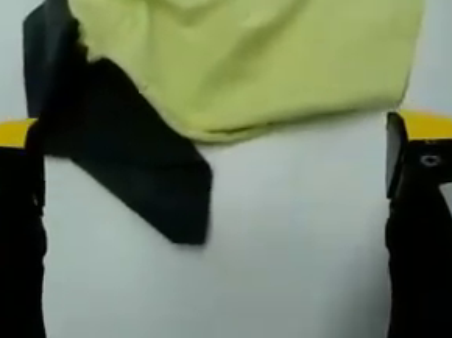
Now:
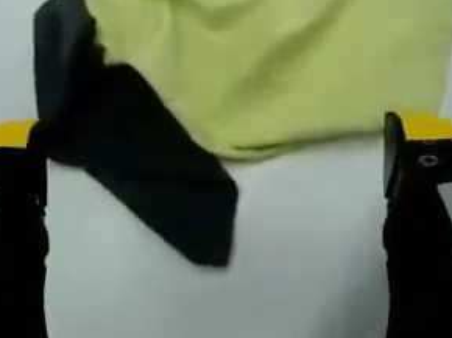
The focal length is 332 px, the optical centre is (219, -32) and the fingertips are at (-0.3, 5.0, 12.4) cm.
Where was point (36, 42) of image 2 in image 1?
[25, 47]
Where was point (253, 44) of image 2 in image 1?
[224, 38]
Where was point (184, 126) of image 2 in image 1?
[160, 113]
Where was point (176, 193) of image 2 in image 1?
[155, 176]
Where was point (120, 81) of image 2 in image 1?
[102, 76]
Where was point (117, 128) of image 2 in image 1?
[99, 119]
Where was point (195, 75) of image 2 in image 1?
[170, 67]
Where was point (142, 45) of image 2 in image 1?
[122, 43]
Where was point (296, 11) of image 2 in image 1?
[264, 7]
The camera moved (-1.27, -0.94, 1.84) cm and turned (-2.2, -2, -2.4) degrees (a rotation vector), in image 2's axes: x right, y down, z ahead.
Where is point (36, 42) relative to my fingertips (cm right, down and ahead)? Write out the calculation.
Same point in image 1: (25, 47)
Lens distortion: significant, but it mostly cancels in the depth
Corrected for the turn = (25, 47) rotated by (2.2, 2, 2.4) degrees = (39, 25)
Disparity in y = 25 - 42 = -17 px
Pixels from centre = 25 - (-32) = 57 px
Depth = (focal length * move down - pixels from centre * move ahead) / disparity = (332 * (-0.94) - 57 * 1.84) / (-17) = (-312.08 - 104.88) / (-17) = -416.96 / (-17) = 24.5 cm
Right of the camera ≈ -15.5 cm
Down from the camera ≈ 6.3 cm
From the fingertips = (right, down, depth) - fingertips = (-15.5, 6.3, 24.5) - (-0.3, 5.0, 12.4) = (-15.2, 1.3, 12.1) cm
Is that point where the fingertips would close? no
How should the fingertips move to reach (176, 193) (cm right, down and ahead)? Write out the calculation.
Same point in image 1: (155, 176)
Lens distortion: too large to triangulate
Depth ≈ 14.6 cm
Right of the camera ≈ -2.3 cm
Down from the camera ≈ 12.0 cm
From the fingertips = (right, down, depth) - fingertips = (-2.3, 12.0, 14.6) - (-0.3, 5.0, 12.4) = (-2.0, 7.0, 2.2) cm
Is that point where the fingertips would close? no
